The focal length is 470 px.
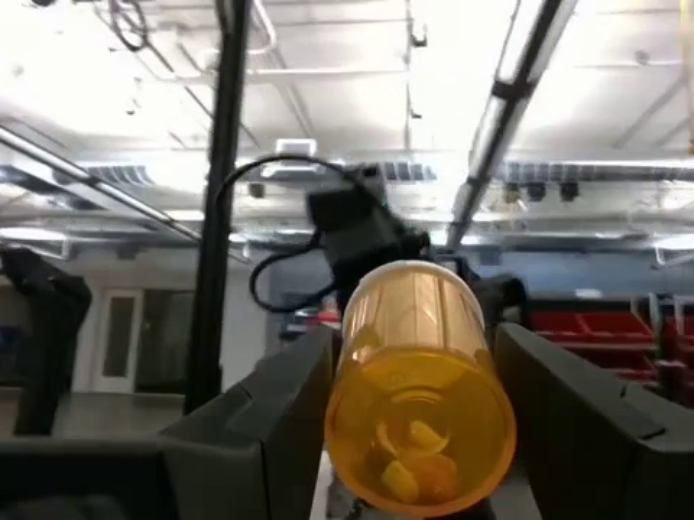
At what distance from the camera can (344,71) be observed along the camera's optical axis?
123.78 inches

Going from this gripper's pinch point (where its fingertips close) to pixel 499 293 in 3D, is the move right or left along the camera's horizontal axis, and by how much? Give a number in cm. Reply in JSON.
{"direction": "right", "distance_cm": 7.9}

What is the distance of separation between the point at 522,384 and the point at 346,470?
3.8 centimetres

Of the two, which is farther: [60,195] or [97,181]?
[60,195]

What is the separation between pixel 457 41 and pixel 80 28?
7.556 feet

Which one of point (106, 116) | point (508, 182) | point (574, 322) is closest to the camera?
point (106, 116)

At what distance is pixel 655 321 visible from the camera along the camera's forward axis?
3.90 m

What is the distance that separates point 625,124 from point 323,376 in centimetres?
421.2

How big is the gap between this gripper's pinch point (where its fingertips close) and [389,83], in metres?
3.37

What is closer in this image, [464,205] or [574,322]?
[574,322]

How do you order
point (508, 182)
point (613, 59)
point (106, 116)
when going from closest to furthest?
1. point (613, 59)
2. point (106, 116)
3. point (508, 182)

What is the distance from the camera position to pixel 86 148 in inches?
159.71

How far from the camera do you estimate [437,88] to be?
3.24 metres

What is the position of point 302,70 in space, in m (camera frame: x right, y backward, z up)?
(-0.290, -3.144, 1.274)

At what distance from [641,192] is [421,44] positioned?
9.632 ft

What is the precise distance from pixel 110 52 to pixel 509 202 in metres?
3.67

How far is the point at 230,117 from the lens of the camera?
74.9 centimetres

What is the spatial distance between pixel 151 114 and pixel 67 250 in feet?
8.96

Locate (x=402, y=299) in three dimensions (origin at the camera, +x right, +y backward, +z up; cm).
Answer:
(1.3, -11.0, -0.9)

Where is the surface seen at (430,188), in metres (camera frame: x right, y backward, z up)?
(0.772, -4.287, 0.659)

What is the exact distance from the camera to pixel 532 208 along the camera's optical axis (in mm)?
4750

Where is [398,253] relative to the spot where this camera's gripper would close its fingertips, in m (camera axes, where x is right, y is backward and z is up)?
(0.017, -0.182, 0.023)

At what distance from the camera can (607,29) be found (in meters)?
2.73

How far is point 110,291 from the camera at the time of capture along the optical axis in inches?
209.93

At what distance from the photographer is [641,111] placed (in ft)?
11.12

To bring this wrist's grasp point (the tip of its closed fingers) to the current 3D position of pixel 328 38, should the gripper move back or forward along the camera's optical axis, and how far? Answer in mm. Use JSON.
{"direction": "forward", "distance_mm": 2789}

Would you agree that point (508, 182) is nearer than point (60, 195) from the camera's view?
Yes
